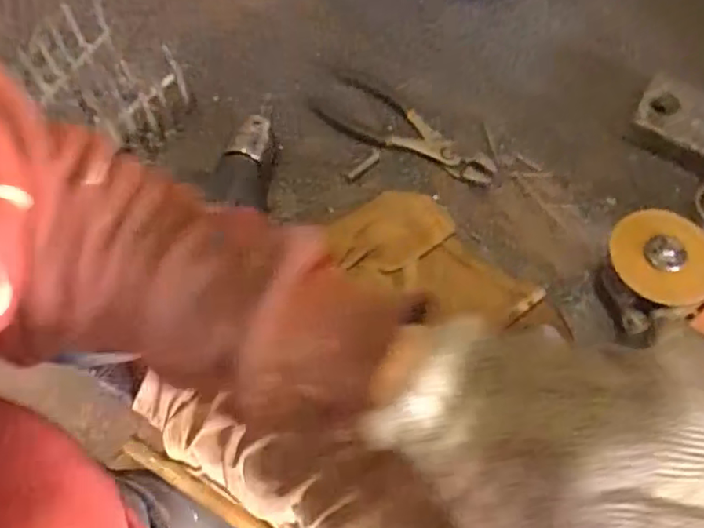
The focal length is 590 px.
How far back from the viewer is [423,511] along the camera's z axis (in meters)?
0.386

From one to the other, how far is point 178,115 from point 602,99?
0.453 meters

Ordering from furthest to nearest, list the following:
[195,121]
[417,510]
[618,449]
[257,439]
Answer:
[195,121] → [257,439] → [417,510] → [618,449]

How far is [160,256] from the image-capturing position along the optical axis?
250 millimetres

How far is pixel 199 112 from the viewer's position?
592 millimetres

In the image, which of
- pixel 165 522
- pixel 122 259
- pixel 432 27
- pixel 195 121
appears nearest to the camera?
pixel 122 259

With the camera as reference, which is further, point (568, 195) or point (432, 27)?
point (432, 27)

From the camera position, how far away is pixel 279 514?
436 millimetres

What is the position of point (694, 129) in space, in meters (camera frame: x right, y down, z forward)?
(0.325, -0.128, 0.548)

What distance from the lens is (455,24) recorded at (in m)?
0.648

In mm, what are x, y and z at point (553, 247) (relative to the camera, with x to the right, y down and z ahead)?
(186, -15, 537)

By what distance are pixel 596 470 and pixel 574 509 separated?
0.044 ft

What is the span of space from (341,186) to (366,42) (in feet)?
0.710

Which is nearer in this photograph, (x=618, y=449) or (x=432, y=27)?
(x=618, y=449)

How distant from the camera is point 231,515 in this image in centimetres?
49.2

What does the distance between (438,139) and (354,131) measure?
0.084m

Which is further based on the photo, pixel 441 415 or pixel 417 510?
pixel 417 510

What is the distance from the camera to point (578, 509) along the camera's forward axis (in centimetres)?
17.2

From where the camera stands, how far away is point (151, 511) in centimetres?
51.2

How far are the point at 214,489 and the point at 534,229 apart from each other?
367 millimetres

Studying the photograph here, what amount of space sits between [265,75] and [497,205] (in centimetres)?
27.6

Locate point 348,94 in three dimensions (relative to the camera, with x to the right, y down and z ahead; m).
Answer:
(-0.003, -0.171, 0.593)

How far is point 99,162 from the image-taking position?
265mm
